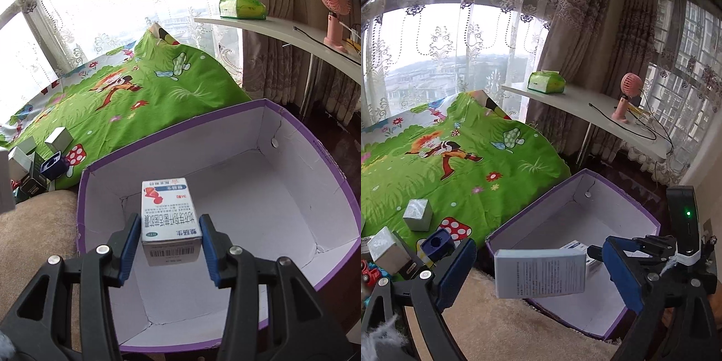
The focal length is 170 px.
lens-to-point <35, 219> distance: 0.148 meters.
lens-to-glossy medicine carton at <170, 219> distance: 0.112 meters.
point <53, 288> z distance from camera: 0.044 meters.
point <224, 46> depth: 0.689 meters.
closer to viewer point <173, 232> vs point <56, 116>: Point <173, 232>.
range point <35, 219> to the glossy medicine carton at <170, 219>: 0.175 meters.
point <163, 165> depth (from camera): 0.275 meters.
